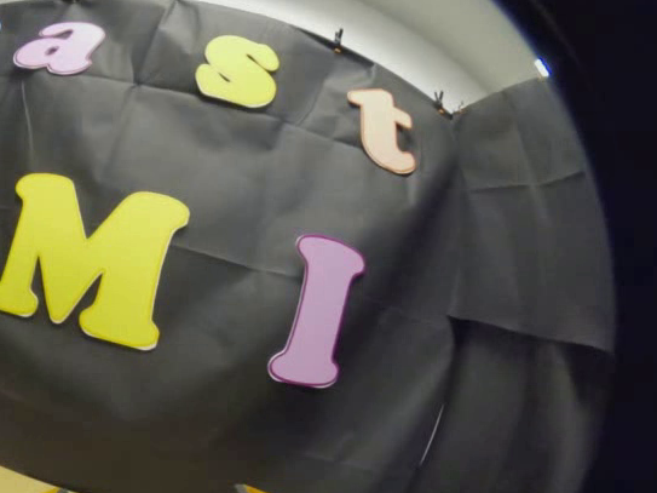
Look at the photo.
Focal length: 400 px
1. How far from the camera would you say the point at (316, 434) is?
76.9 cm
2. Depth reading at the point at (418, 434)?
91.4 cm
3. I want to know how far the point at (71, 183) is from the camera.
71.3 cm
